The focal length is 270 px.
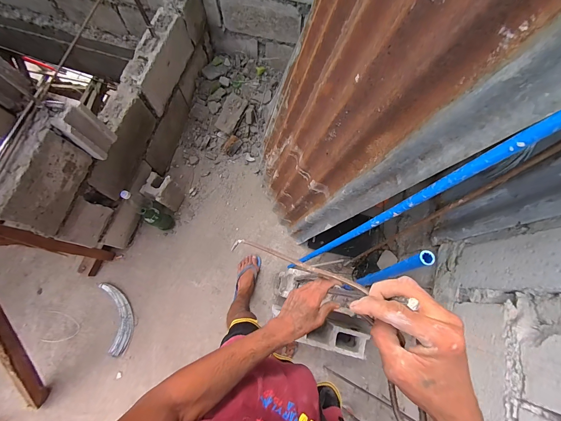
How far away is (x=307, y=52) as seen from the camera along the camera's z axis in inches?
27.84

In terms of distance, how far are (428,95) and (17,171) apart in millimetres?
1028

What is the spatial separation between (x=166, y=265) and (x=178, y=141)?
660mm

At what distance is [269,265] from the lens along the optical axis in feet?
4.380

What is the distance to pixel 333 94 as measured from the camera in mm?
625

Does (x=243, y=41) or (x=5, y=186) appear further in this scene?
(x=243, y=41)

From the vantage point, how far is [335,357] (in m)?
1.205

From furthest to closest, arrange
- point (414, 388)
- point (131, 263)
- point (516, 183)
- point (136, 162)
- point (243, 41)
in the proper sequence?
point (243, 41), point (131, 263), point (136, 162), point (516, 183), point (414, 388)

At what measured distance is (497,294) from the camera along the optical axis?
2.255 feet

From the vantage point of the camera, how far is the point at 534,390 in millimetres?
537

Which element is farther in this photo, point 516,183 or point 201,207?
point 201,207

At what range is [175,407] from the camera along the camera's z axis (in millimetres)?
352

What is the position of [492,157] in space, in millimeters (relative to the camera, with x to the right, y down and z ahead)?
(295, -74, 379)

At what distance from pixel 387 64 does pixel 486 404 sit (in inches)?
30.76

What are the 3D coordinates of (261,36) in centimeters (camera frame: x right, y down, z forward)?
(-9.6, -89.9, 140.5)

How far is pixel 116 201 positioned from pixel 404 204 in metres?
1.154

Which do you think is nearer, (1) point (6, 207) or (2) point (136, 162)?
(1) point (6, 207)

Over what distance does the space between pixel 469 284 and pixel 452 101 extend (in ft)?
2.053

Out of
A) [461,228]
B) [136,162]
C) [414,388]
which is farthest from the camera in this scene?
[136,162]

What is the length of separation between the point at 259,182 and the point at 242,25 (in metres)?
0.795

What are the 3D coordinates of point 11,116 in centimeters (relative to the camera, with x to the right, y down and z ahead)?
(-74.2, -25.9, 75.1)

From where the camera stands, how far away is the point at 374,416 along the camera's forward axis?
1.126 metres

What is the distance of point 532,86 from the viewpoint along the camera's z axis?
12.50 inches
